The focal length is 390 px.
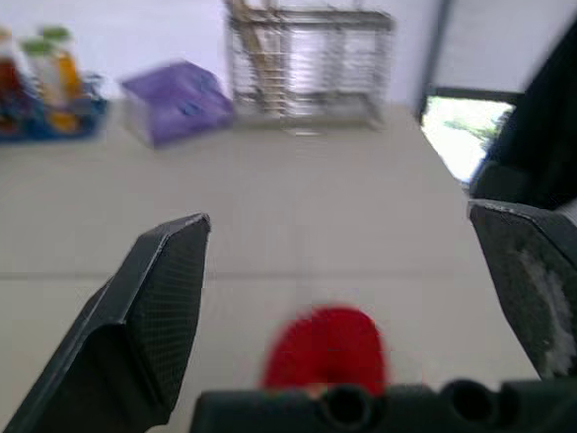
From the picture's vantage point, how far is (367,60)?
479 millimetres

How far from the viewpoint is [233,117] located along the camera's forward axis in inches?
20.54

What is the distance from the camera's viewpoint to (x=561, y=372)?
64 mm

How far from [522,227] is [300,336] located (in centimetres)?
18.6

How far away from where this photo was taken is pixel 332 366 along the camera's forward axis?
9.04 inches

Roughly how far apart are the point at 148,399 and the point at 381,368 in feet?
0.632

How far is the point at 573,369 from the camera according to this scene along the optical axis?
0.061m

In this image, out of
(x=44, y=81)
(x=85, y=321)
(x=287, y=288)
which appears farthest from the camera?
(x=44, y=81)

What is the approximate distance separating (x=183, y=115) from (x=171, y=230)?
1.442 feet

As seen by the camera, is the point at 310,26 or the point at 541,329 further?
the point at 310,26

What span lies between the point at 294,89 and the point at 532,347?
0.483 meters

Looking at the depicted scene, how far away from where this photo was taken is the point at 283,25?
1.553ft

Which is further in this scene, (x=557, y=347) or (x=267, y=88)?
(x=267, y=88)

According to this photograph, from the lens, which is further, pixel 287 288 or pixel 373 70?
pixel 373 70

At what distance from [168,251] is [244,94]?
0.464 meters

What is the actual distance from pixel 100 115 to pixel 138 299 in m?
0.542

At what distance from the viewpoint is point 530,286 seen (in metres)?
0.073

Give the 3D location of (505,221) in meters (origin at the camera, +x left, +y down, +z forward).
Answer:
(-0.047, 0.001, 0.081)

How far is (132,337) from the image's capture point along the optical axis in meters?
0.061

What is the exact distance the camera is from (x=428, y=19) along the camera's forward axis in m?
0.752

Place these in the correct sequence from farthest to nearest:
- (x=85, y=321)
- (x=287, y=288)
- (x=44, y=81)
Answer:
(x=44, y=81)
(x=287, y=288)
(x=85, y=321)

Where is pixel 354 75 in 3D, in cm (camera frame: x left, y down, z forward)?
(-8.6, -18.4, 49.1)

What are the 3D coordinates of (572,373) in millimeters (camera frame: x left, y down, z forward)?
(-47, 26, 61)
